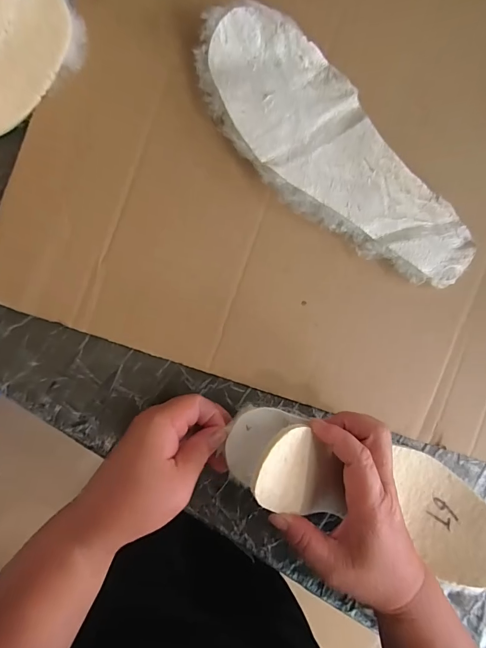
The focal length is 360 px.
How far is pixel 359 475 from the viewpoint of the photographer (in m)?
0.245

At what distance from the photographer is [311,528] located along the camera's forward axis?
0.258m

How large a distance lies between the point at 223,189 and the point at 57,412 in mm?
234

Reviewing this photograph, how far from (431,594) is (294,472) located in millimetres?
143

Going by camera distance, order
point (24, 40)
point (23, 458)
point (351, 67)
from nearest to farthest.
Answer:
point (24, 40)
point (351, 67)
point (23, 458)

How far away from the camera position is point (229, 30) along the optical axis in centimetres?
28.5

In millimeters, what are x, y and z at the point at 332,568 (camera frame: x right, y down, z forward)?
(61, 167, 244)

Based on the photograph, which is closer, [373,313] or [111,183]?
[111,183]

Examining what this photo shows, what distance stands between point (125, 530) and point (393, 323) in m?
0.274

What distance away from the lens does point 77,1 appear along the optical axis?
0.954ft

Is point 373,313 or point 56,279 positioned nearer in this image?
point 56,279

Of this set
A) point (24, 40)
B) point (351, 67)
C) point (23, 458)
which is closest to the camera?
point (24, 40)

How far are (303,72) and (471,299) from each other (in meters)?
0.251

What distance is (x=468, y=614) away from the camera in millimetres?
348

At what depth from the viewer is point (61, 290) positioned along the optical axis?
0.301 metres

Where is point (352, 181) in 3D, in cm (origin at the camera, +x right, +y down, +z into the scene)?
(9.3, -12.0, 31.0)

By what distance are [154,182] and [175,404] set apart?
184 mm

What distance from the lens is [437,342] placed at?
34.3cm

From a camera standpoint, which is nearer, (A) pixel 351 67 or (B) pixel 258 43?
(B) pixel 258 43

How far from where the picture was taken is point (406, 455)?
1.082ft

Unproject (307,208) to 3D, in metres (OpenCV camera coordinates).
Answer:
(0.054, -0.097, 0.310)

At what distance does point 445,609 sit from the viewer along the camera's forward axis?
0.268 metres

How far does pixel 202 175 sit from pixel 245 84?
76mm
